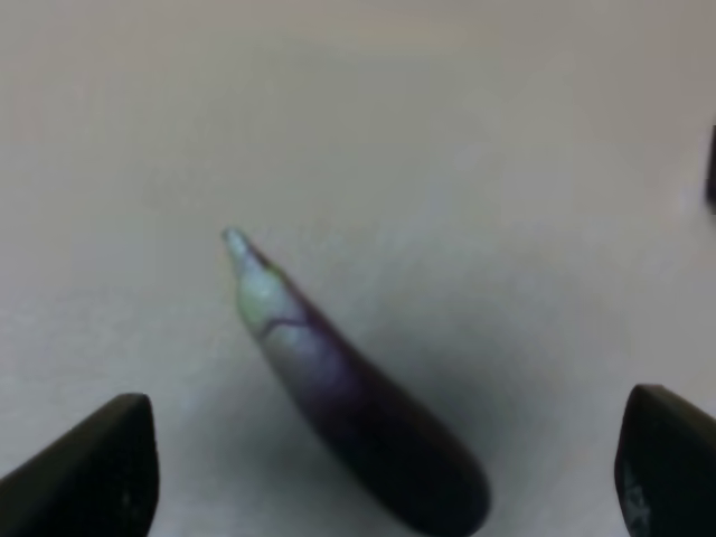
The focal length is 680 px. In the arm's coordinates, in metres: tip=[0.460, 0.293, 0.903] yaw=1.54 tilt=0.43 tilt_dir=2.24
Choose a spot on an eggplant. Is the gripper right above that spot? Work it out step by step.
Eggplant: at (348, 404)
Spot straight below the gripper: (259, 315)
Gap right in the picture ≈ 0.032 m
Gap up in the picture ≈ -0.035 m
Picture right, in the arm's axes = (cos(yaw), sin(yaw)) = (cos(1.54), sin(1.54)) = (0.031, 1.000)
Picture up, in the arm's axes = (-sin(yaw), cos(yaw)) = (-1.000, 0.031)
Move = gap right × picture right + gap up × picture up = 0.032 × (0.031, 1.000) + (-0.035) × (-1.000, 0.031) = (0.036, 0.031) m
Goal = tip + move = (0.460, 0.293) + (0.036, 0.031) = (0.496, 0.324) m
Distance to move = √(0.036² + 0.031²) = 0.048 m
Lined up (within 0.02 m)? 0.048 ≥ 0.02, so no
